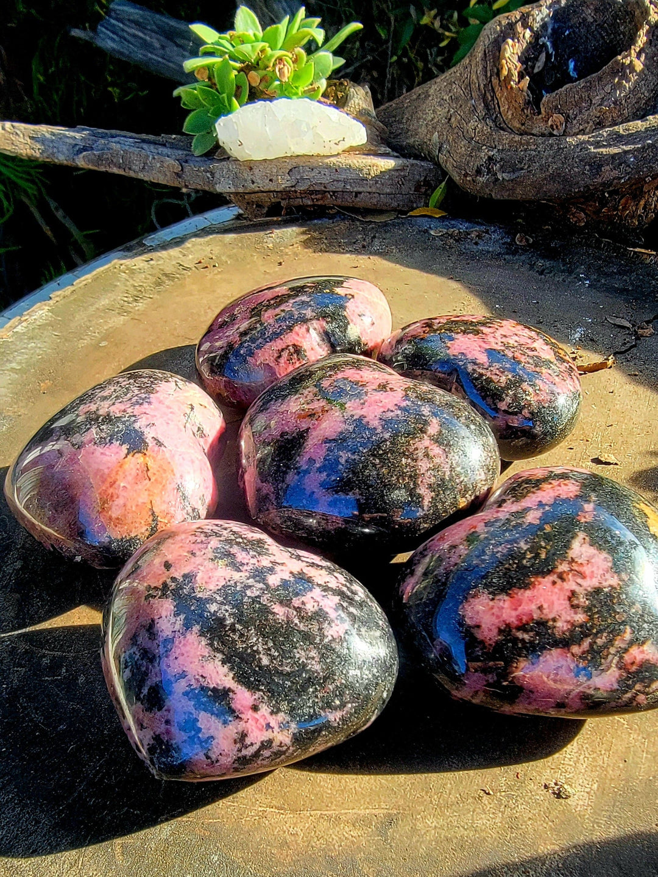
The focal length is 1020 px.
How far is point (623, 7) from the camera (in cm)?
43.0
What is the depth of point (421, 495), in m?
0.271
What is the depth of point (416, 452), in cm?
27.3
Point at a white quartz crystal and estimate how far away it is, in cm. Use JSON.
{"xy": [287, 129], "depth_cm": 44.9}
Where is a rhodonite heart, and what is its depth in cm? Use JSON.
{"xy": [242, 652], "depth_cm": 23.4}
